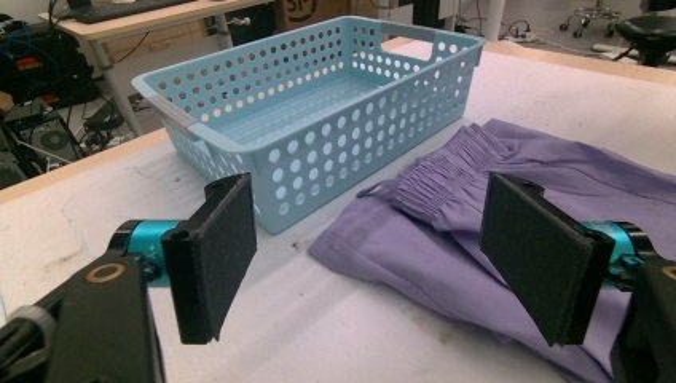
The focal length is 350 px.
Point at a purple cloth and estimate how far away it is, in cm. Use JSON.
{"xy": [601, 187], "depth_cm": 27.6}
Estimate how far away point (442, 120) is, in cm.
36.5
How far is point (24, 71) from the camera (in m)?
2.114
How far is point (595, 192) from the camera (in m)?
0.276
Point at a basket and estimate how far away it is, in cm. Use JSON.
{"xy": [298, 107], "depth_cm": 43.9}
